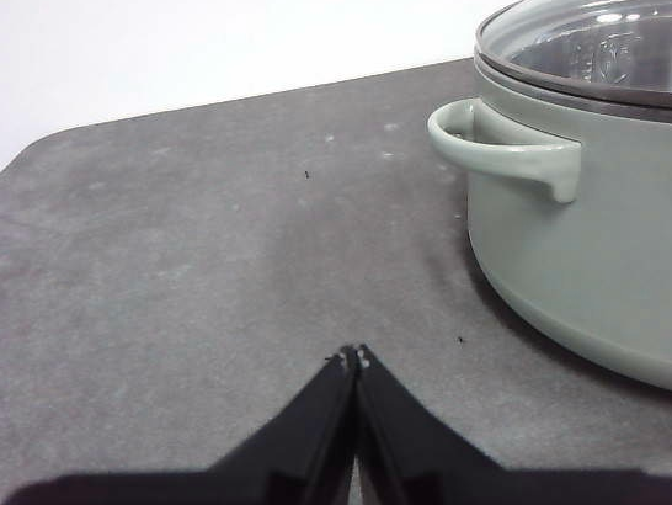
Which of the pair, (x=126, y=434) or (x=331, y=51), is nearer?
(x=126, y=434)

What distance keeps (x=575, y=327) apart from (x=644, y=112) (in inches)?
4.01

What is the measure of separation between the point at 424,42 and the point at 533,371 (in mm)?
588

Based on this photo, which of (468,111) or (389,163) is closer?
(468,111)

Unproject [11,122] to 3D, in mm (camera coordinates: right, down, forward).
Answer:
(-418, -168, 739)

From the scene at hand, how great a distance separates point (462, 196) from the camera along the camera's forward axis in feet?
1.427

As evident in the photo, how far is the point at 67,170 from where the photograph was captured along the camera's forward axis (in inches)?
24.78

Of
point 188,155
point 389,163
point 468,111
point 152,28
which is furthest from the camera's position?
point 152,28

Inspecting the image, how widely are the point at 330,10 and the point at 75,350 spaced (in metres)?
0.542

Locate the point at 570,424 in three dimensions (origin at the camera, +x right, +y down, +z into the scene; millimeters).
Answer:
(105, 77, 247)

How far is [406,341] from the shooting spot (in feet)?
1.016

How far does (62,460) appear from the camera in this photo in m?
0.281

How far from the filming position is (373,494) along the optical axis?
3.90 inches

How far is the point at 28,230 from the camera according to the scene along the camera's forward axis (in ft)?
1.665

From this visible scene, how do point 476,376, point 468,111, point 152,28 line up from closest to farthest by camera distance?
1. point 468,111
2. point 476,376
3. point 152,28

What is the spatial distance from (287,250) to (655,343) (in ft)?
0.832

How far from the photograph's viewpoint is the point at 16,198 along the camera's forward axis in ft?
1.906

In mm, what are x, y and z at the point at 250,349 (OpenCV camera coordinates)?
(-50, 56, 326)

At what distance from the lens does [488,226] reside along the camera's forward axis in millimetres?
284

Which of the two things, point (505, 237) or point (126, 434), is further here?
point (126, 434)

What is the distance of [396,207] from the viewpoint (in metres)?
0.439

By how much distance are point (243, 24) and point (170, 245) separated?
0.393m

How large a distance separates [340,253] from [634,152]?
23.1cm
